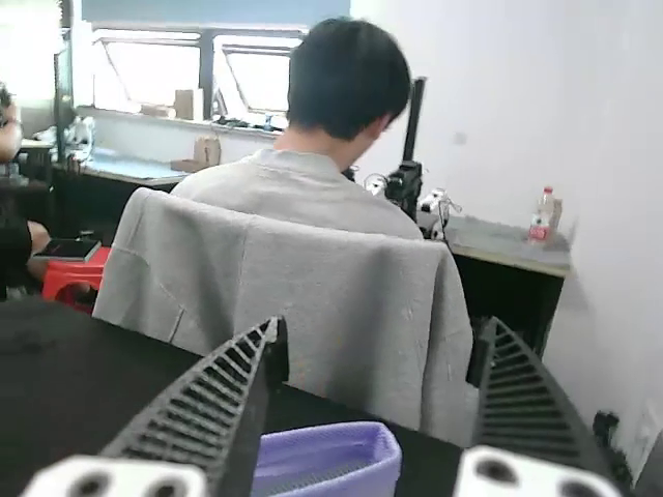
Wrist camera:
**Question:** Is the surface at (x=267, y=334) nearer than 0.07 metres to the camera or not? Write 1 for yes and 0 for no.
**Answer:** 0

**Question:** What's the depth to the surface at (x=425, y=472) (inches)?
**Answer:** 18.6 inches

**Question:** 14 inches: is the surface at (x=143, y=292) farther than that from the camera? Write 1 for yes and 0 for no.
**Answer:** 1

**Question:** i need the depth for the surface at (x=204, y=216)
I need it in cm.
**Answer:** 65.1 centimetres

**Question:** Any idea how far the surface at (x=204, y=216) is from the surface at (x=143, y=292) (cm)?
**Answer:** 15.8 centimetres

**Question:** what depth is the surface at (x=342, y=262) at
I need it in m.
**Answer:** 0.589 metres

